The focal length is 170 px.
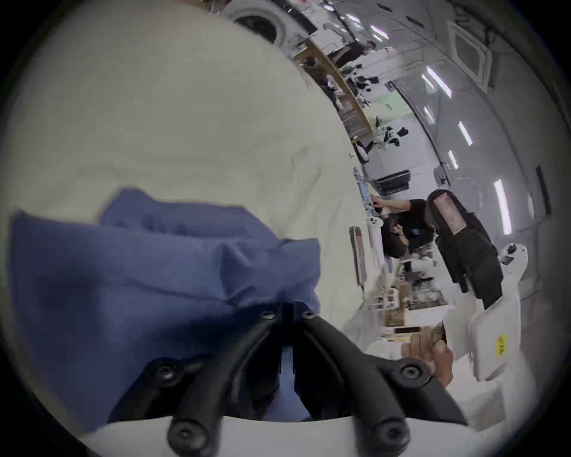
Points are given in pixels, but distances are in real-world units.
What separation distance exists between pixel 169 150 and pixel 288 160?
6.77 inches

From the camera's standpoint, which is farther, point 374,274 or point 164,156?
point 374,274

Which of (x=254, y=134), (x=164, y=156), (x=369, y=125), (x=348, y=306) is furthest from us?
(x=369, y=125)

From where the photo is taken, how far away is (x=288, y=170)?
237 mm

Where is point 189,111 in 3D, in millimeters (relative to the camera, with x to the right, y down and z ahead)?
(-94, -115, 122)

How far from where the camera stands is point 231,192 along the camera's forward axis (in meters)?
0.150

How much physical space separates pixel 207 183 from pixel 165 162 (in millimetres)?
41

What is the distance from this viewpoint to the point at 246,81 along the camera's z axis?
20.2 centimetres

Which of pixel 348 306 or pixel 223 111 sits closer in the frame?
pixel 223 111

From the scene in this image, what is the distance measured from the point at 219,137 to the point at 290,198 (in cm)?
11.9

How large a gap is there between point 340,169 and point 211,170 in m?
0.418

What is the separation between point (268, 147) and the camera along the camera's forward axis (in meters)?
0.211

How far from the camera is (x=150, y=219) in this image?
7.9 cm

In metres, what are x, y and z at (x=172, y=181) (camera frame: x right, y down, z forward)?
(-0.085, -0.036, 0.106)

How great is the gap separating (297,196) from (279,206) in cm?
4.8

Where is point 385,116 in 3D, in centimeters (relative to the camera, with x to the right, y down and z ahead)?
(275.6, -311.2, 345.4)

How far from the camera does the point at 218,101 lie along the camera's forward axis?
152mm

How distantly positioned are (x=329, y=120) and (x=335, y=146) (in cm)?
15.9

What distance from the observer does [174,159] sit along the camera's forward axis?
0.357ft

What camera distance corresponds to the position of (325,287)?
0.845 feet

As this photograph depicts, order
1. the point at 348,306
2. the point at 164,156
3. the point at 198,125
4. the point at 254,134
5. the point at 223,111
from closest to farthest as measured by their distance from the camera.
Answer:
the point at 164,156 → the point at 198,125 → the point at 223,111 → the point at 254,134 → the point at 348,306

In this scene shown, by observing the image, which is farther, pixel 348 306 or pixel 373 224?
pixel 373 224

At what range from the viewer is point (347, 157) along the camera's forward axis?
0.606 metres
